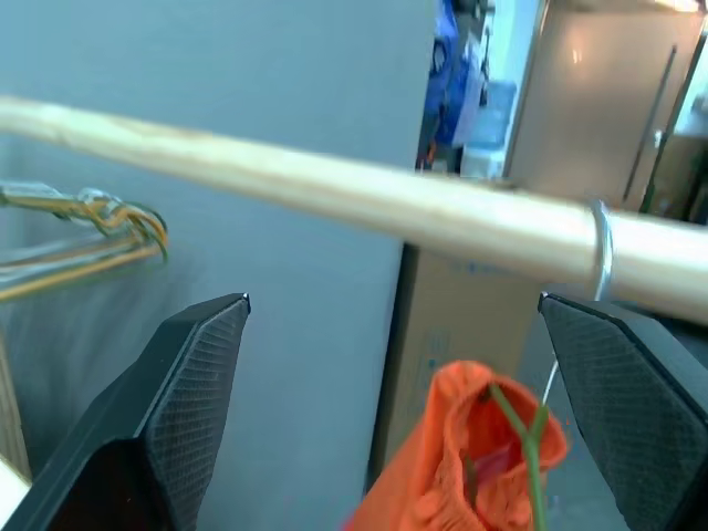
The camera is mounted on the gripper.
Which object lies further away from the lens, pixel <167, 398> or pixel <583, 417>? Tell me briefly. Pixel <583, 417> sits farther back.
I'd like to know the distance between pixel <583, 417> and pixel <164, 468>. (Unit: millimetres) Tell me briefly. 81 mm
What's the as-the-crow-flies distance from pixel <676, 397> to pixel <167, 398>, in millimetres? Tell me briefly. That's roughly 75 mm.
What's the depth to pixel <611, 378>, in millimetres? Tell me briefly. 79 mm.
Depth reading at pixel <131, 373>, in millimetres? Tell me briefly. That's 68 mm.
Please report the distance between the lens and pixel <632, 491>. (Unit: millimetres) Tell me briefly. 74 mm or so.
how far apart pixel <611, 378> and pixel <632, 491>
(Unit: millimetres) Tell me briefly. Approximately 19 mm.
